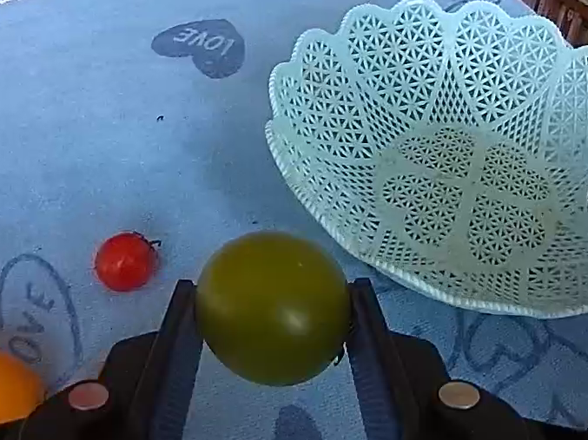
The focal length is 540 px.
need width of the green tomato at (271, 296)
Use mm. Roughly is fine. Return JSON.
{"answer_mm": 32}
Which is at less depth: the green tomato at (271, 296) or the pale mint lattice basket? Return JSON.
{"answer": "green tomato"}
